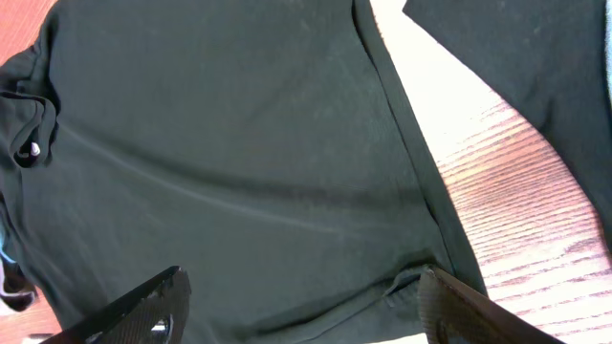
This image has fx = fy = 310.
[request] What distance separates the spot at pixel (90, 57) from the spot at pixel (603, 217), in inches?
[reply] It's about 18.1 inches.
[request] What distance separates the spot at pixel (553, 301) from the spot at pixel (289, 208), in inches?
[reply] It's about 7.4 inches.
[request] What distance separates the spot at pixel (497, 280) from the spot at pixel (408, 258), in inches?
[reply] It's about 2.2 inches.
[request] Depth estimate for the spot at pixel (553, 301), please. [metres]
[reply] 0.191 metres or so.
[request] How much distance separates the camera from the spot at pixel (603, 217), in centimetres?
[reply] Somewhere near 16.8 centimetres.
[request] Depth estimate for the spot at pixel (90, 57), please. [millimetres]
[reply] Roughly 339 millimetres from the viewpoint.
